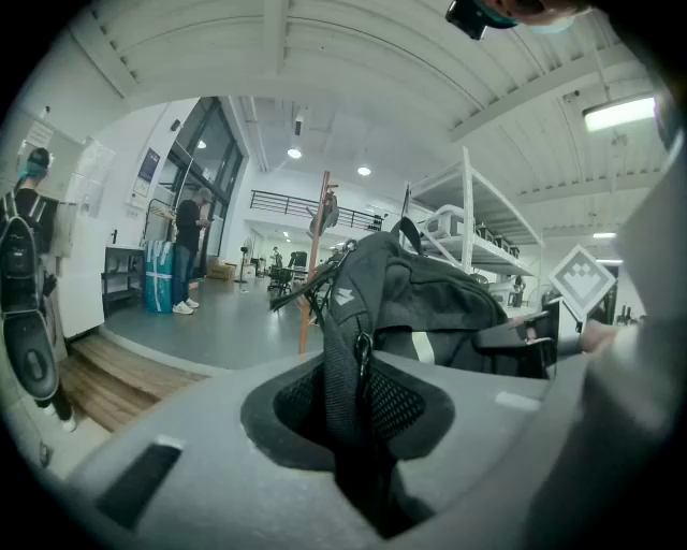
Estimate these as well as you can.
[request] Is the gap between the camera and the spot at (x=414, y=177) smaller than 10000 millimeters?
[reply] Yes.
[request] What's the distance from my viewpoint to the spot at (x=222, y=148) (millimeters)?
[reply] The spot at (x=222, y=148) sits about 3182 millimeters away.
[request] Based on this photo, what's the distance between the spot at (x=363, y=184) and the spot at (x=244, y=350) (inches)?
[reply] Estimated: 261.0 inches.
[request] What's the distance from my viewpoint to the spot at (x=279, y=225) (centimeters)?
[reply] Estimated at 571.2 centimeters.
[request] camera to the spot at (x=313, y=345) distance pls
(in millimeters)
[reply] Roughly 1710 millimeters from the viewpoint.
